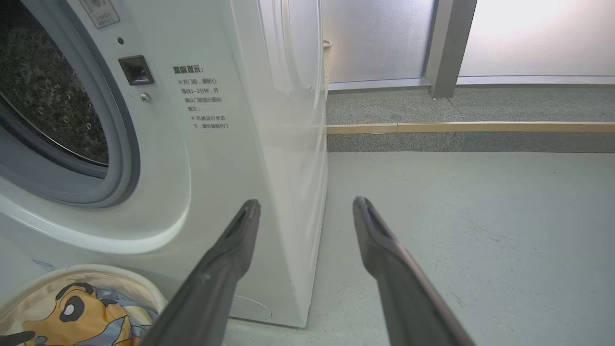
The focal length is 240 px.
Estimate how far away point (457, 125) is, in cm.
83.6
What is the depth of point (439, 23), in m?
0.886
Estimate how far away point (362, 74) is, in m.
1.071
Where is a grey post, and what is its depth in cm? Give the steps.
Pixel: (451, 15)
Edges: (431, 43), (464, 51)
Span in pixels = sqrt((464 - 431)^2 + (51 - 43)^2) = 34 px
Actual span ≈ 12.7 cm
Depth = focal length * actual span / span in pixels = 240 * 12.7 / 34 = 89.6 cm
